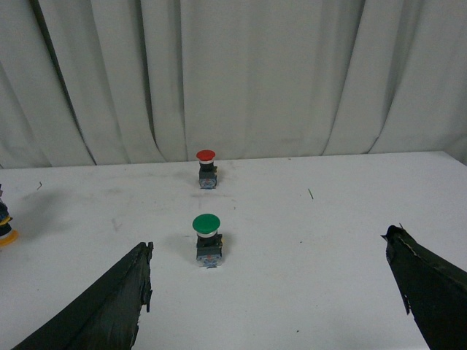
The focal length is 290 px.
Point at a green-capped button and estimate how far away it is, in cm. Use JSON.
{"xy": [206, 224], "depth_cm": 40.6}
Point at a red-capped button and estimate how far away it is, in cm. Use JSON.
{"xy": [206, 154], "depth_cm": 58.2}
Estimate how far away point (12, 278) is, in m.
0.427
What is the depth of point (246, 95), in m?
0.616
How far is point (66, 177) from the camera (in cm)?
67.4
